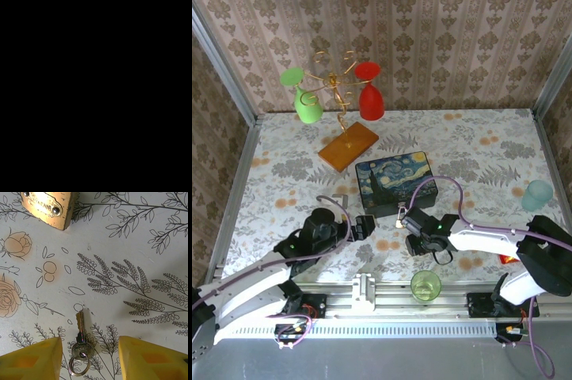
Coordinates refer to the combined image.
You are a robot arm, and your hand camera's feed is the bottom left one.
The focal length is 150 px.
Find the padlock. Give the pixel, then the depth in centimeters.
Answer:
(49, 208), 7.8 centimeters

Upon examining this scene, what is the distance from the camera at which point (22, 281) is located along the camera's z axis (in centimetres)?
10.2

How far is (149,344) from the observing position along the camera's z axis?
77 mm

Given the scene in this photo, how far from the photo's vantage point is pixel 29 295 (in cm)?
10.3

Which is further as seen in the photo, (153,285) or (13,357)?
(153,285)

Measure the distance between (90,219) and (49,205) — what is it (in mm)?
26

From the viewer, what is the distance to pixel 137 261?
3.74 inches

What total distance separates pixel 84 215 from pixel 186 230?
6.1 cm

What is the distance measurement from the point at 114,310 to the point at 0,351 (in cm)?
8.9

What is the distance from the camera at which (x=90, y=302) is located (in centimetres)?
10.0

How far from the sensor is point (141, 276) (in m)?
0.096

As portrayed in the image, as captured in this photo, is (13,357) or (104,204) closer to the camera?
(13,357)

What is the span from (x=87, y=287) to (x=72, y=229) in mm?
38

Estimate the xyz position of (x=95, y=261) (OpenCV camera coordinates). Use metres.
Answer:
(0.001, -0.015, 0.097)

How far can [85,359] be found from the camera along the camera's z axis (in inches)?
4.09

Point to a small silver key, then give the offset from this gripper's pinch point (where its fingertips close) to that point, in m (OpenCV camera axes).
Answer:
(80,342), offset (-0.007, 0.003, 0.010)

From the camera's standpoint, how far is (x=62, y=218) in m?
0.082

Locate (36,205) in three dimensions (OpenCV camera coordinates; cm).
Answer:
(-3.1, -4.3, 8.0)
